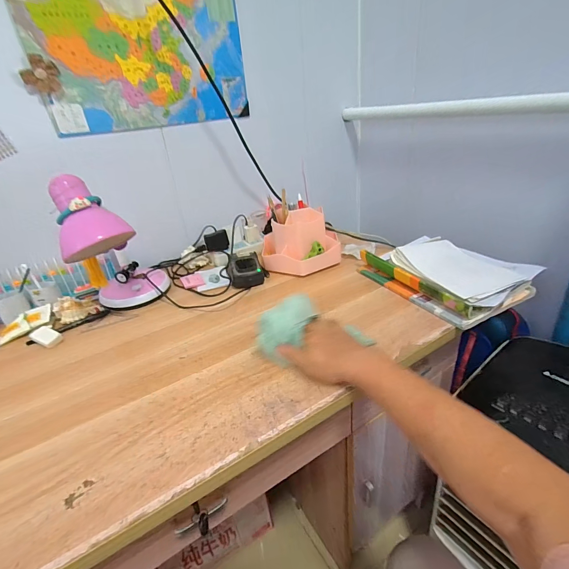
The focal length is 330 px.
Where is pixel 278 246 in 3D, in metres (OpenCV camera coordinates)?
(-0.014, -0.084, 0.731)

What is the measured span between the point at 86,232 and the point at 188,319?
21.9 cm

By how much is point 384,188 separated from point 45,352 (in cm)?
97.4

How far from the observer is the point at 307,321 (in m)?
0.500

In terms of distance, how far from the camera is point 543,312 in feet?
2.418

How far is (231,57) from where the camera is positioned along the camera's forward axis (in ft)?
2.493

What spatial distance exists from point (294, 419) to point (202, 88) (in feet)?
2.413

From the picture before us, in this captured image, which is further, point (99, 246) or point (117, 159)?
point (117, 159)

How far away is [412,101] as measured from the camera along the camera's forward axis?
0.862 meters

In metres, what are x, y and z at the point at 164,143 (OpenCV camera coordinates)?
(-0.276, -0.324, 0.753)

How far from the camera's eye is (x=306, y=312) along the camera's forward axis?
518 mm

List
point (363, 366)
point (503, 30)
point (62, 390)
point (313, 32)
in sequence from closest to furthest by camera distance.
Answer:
point (363, 366) → point (62, 390) → point (503, 30) → point (313, 32)

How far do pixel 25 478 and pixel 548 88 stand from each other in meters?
1.015

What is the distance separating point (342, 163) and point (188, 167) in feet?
1.631

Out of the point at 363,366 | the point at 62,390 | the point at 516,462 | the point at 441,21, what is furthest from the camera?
the point at 441,21

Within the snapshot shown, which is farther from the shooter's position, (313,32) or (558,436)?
(313,32)

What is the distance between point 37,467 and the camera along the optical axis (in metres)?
0.364

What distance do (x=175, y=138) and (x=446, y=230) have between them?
767mm

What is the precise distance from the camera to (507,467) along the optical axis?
0.286 m

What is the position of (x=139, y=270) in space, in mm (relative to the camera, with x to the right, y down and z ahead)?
(-326, -31, 742)

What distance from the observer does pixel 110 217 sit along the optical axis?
0.523 metres

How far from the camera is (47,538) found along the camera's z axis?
0.309 meters

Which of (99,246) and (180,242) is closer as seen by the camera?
(99,246)
